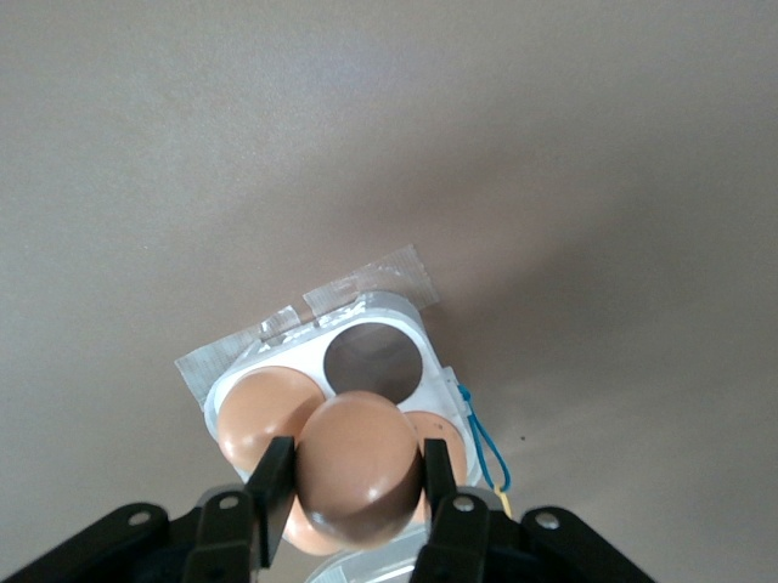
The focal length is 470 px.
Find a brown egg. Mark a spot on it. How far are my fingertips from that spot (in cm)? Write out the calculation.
Where the fingertips would meet: at (361, 464), depth ~ 16.4 cm
Brown egg: at (358, 450), depth ~ 14.2 cm
Forward = object depth - fingertip depth = 14.2 - 16.4 = -2.2 cm
Right of the fingertips ~ 0.0 cm
Down from the fingertips ~ -1.2 cm
Straight-line distance = sqrt(forward**2 + right**2 + down**2) = sqrt((-2.2)**2 + 0.0**2 + (-1.2)**2) = 2.5 cm
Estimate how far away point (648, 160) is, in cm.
20.2
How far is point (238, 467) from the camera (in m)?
0.180
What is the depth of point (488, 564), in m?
0.104
